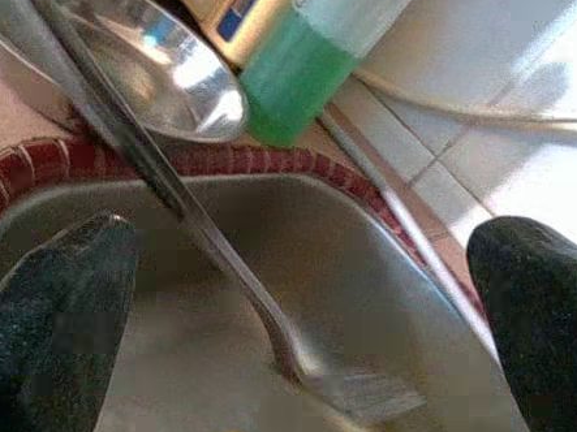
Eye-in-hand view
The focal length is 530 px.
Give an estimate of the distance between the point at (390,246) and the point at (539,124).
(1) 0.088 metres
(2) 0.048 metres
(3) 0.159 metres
(3) 0.159 metres
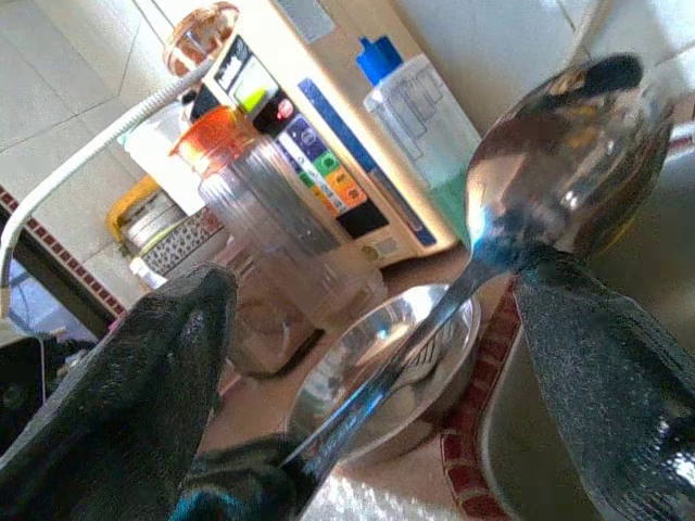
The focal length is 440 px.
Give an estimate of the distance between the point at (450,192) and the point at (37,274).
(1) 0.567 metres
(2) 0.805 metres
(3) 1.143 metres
(2) 0.805 metres
